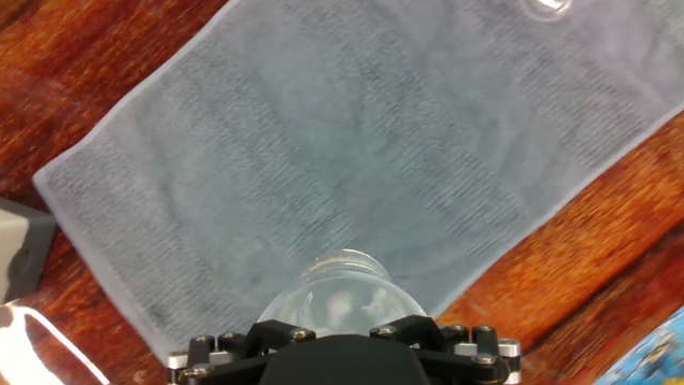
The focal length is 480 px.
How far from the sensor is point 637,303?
1.421ft

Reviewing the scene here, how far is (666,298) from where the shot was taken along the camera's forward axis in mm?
433

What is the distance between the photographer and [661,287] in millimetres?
433

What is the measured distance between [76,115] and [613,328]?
1.688ft

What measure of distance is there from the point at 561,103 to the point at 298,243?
0.856 ft

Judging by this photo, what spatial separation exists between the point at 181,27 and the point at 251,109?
3.72 inches

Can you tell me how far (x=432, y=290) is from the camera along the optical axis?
0.43m

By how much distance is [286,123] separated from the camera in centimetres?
42.7

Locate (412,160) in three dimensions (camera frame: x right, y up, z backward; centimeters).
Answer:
(6.2, 2.8, -42.6)

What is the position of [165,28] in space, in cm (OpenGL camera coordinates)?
(-15.5, 14.4, -43.1)

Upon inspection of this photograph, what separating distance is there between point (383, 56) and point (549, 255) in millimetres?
229

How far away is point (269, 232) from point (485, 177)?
0.645ft

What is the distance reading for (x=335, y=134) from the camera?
0.43 m

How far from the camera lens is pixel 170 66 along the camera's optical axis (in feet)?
1.41

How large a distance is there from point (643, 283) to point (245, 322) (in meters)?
0.36

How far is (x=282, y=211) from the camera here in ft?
1.41

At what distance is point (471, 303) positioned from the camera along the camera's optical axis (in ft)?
1.42

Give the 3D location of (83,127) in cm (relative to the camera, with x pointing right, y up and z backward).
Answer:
(-22.8, 5.7, -43.4)
